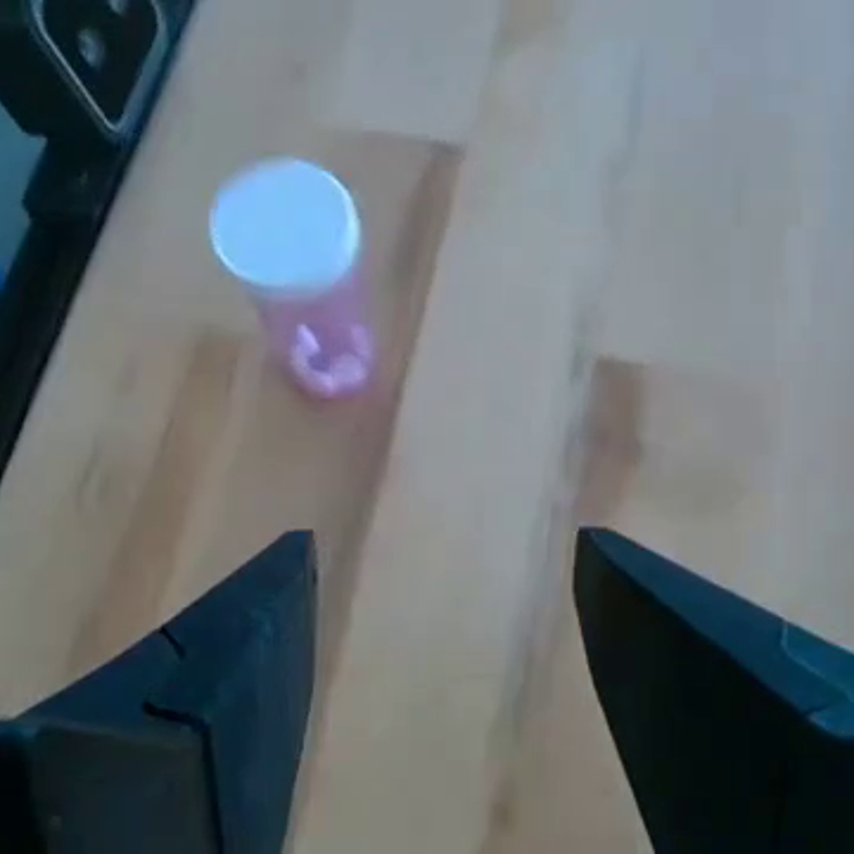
- Follow the gripper's pointing line: does it get within 30 millimeters of the pink bottle at <292, 281>? (Y/N)
- N
- Tell me the along-axis distance from the gripper's tips to the pink bottle at <292, 281>. Tell me briefly.
- About 40 millimeters.
